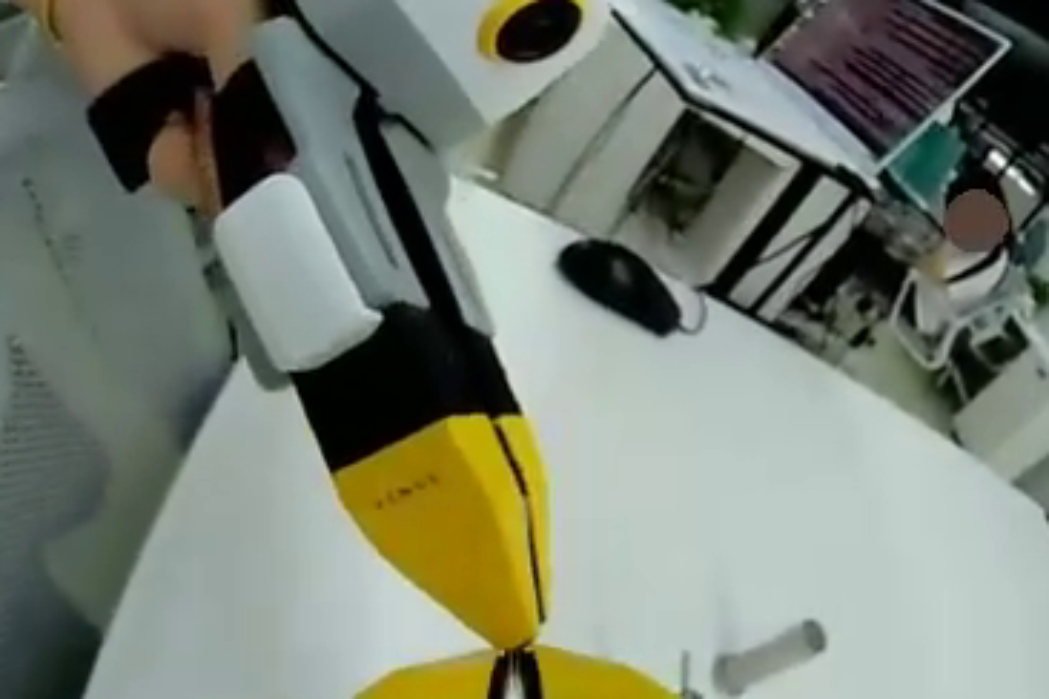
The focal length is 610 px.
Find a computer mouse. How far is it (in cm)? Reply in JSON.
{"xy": [594, 264], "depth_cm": 45.8}
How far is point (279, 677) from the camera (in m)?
0.205
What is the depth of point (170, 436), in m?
0.256
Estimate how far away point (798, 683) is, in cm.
30.6
